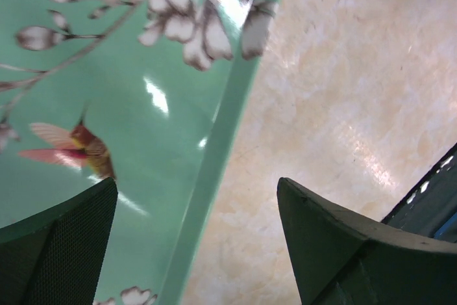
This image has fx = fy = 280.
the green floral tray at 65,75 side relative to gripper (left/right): left
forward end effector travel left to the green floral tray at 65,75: 59 millimetres
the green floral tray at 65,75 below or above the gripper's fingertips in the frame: above
